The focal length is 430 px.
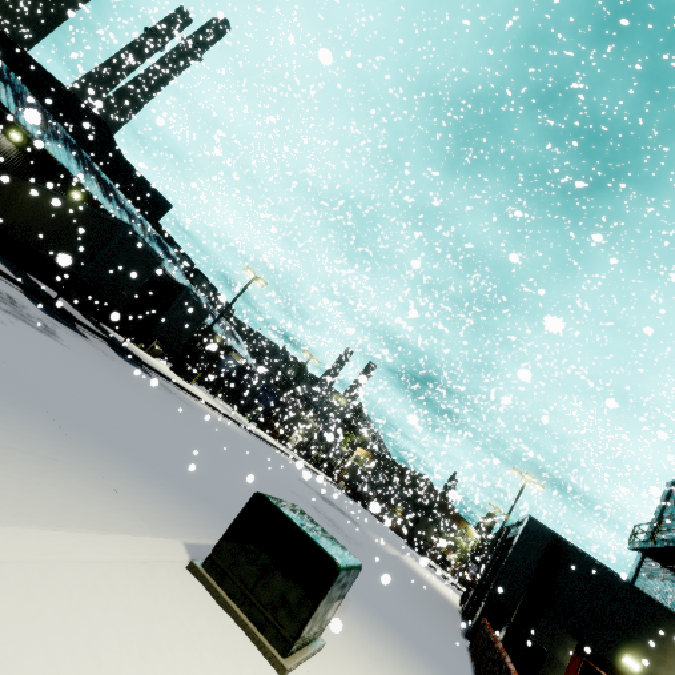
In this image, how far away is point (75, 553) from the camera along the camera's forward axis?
3676 mm

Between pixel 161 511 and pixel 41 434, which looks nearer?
pixel 41 434

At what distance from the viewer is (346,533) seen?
21889 mm

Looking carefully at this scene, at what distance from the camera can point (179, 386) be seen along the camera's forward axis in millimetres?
27317

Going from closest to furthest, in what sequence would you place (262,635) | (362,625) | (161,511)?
(262,635) < (161,511) < (362,625)

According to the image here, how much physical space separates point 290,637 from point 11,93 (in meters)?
28.5

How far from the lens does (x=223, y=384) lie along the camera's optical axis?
6009 cm

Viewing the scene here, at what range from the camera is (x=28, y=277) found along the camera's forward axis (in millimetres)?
20675

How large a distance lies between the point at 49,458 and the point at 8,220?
1899 centimetres

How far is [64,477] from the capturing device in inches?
218

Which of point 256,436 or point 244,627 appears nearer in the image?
point 244,627

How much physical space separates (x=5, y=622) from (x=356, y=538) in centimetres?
2200

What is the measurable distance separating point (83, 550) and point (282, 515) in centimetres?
200

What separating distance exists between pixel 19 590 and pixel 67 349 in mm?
11948

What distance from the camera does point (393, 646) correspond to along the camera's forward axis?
8.22m

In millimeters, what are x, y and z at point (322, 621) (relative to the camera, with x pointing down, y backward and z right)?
(3282, -5245, -167)

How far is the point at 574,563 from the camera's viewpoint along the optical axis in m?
16.3

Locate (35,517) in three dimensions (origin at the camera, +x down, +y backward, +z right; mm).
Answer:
(1729, -4359, -2942)

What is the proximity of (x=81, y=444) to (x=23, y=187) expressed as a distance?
1950 cm

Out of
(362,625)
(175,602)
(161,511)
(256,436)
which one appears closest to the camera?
(175,602)

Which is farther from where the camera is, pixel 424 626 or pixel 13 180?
pixel 13 180

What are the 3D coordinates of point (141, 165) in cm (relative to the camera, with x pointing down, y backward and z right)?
(-521, -1260, -590)

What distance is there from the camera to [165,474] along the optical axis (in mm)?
8789
